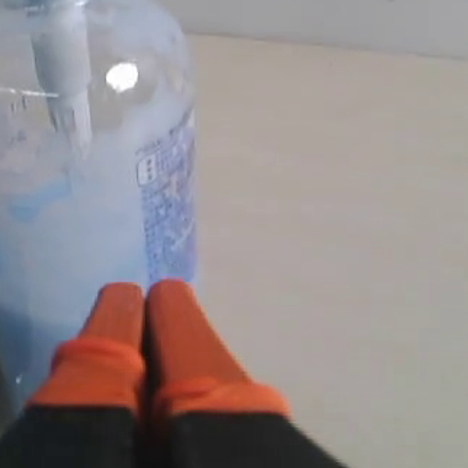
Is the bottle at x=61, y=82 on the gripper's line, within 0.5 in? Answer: No.
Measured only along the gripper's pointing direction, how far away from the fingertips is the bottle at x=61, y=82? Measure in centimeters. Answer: 9.6
